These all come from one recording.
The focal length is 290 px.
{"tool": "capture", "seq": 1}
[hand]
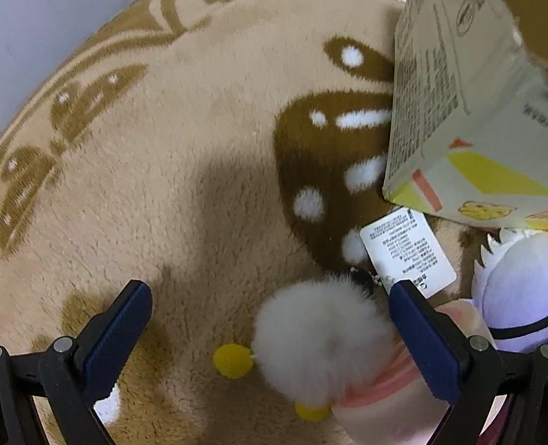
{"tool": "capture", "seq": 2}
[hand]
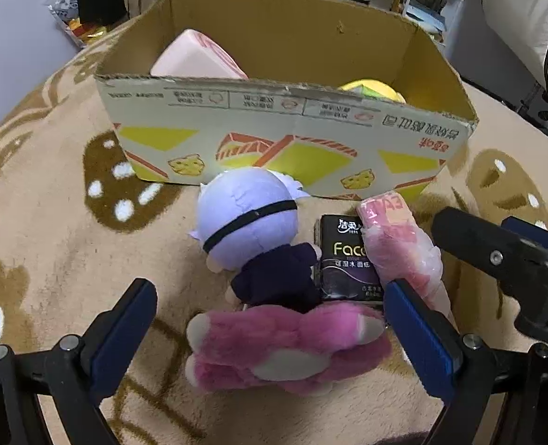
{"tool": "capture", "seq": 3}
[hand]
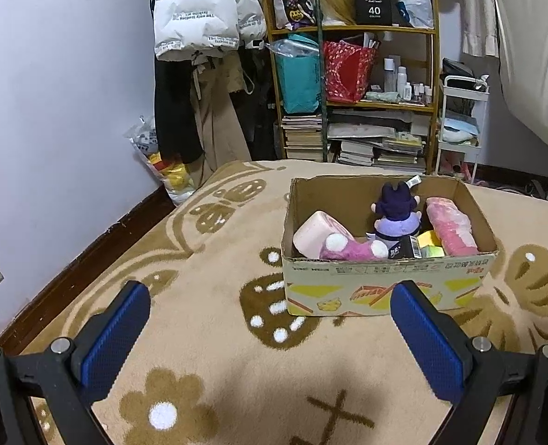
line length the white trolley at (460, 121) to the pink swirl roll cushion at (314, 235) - 107.5 cm
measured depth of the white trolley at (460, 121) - 97.7 cm
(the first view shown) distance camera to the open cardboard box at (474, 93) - 5.9 cm
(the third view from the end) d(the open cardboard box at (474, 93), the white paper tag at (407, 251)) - 9.9 cm
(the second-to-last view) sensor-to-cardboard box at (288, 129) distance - 16.2 cm
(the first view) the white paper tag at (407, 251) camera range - 14.3 cm
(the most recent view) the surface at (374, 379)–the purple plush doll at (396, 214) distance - 20.8 cm
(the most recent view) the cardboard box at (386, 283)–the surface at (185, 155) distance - 107.9 cm
